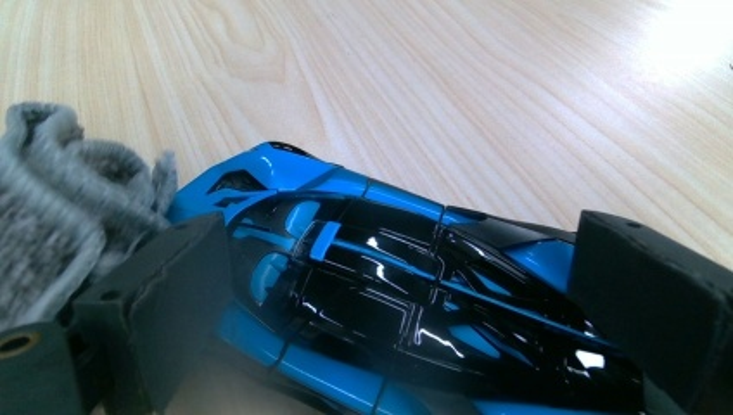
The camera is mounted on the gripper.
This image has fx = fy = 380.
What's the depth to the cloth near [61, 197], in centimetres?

I'd estimate 8.6 centimetres.

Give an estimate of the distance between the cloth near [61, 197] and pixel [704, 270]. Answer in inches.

The distance is about 5.1 inches.

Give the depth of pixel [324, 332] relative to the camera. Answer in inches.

It's about 3.6 inches away.

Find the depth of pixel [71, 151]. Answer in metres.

It's 0.092 metres away.

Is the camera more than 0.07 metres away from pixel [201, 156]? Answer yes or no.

yes

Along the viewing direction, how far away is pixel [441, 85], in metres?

Its depth is about 0.185 metres.

